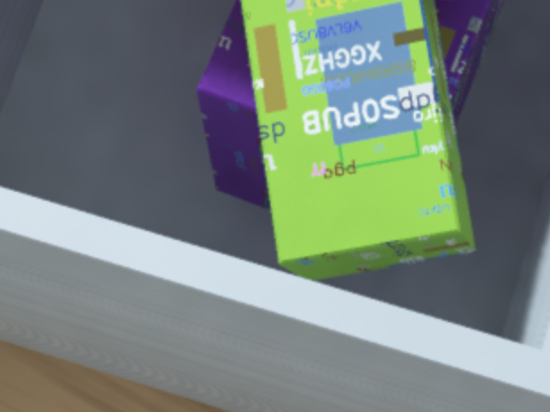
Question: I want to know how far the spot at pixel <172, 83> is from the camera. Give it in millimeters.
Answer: 535

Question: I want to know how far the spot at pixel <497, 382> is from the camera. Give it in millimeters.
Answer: 338

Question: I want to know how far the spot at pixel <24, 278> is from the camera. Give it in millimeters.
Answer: 396

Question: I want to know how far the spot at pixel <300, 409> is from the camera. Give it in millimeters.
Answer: 457

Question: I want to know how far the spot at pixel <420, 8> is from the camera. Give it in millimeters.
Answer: 394

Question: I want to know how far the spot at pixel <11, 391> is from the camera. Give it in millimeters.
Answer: 509

